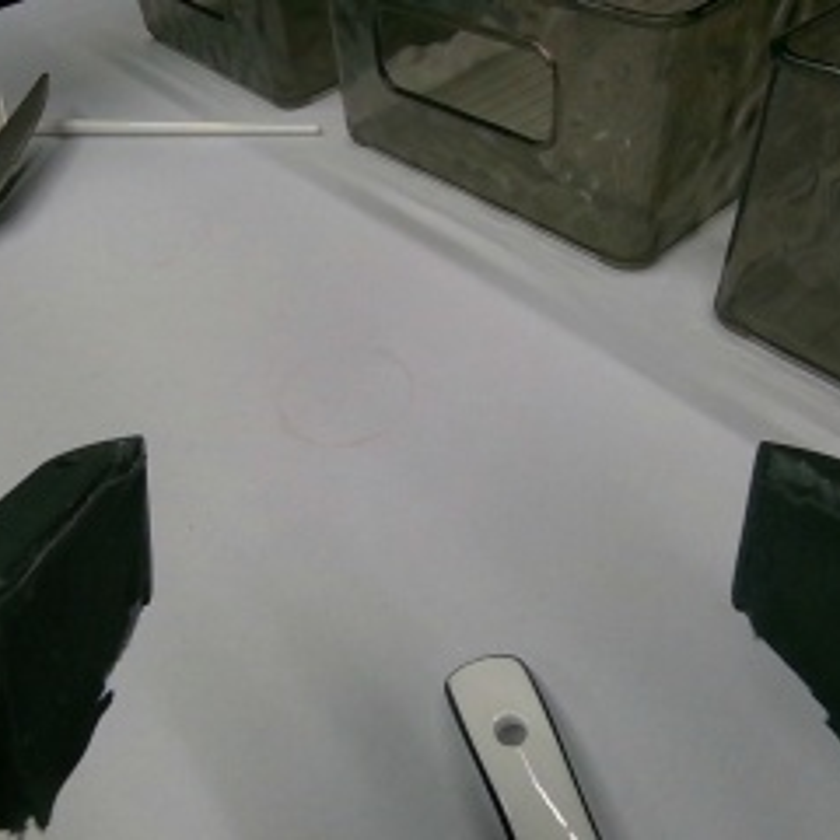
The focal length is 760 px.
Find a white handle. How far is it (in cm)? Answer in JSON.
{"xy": [498, 708], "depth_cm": 14.6}
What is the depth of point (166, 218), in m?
0.299
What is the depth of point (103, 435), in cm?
22.3
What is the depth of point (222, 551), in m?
0.189
